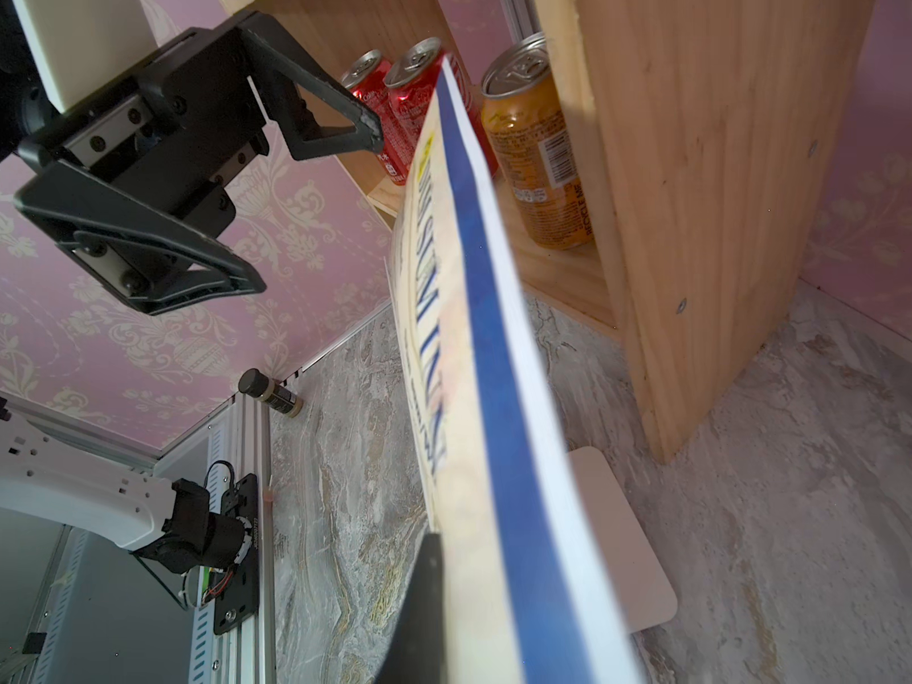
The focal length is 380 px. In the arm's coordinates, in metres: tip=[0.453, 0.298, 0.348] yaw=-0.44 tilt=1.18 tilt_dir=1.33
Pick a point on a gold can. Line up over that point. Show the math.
Gold can: at (522, 112)
Going straight down, the gripper lands at: (607, 634)
Error right in the image ≈ 0.045 m (measured parallel to the ground, though from here the point appears left of the landing spot)
Error up in the image ≈ 0.199 m
Image right, in the arm's axes = (cos(yaw), sin(yaw)) = (cos(-0.44), sin(-0.44)) = (0.905, -0.426)
Image up, in the arm's axes = (-sin(yaw), cos(yaw)) = (0.426, 0.905)
Move = error right × image right + error up × image up = 0.045 × (0.905, -0.426) + 0.199 × (0.426, 0.905) = (0.125, 0.161) m
New position = tip + move = (0.453, 0.298) + (0.125, 0.161) = (0.578, 0.459) m
Length of the move = √(0.125² + 0.161²) = 0.204 m
Lined up before moving (within 0.02 m)? 0.204 ≥ 0.02, so no
